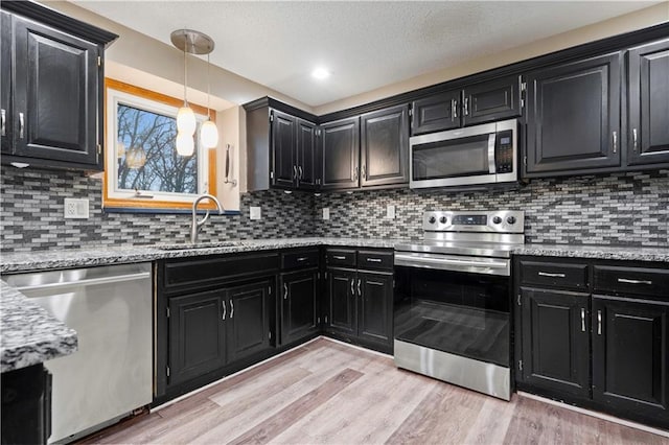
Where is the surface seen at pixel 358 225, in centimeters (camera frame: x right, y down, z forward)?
(25, 3, 363)

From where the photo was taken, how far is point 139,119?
8.96ft

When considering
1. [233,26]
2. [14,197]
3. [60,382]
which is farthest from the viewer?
[233,26]

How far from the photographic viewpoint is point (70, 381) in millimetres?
1629

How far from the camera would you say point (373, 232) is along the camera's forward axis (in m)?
3.51

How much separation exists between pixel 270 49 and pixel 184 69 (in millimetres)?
705

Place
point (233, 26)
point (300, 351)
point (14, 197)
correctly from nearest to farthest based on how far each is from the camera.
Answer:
point (14, 197) < point (233, 26) < point (300, 351)

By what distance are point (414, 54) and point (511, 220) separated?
1.53m

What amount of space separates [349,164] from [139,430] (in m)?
2.55

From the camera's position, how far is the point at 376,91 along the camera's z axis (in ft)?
11.3

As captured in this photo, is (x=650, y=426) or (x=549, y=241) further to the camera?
(x=549, y=241)

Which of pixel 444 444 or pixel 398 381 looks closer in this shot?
pixel 444 444

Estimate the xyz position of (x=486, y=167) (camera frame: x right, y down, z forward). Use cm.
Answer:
(112, -40, 252)

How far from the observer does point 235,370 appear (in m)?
2.42

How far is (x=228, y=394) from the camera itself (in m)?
2.15

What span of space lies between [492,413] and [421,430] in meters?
0.48

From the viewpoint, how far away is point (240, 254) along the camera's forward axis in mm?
2412

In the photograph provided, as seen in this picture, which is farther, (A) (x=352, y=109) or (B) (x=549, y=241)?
(A) (x=352, y=109)

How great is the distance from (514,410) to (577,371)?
422 millimetres

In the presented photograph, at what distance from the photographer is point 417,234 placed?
3.19 metres

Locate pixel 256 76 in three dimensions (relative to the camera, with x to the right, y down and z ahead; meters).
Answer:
(-0.71, -1.33, 3.12)

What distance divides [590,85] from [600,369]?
173cm

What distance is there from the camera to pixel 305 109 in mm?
3846
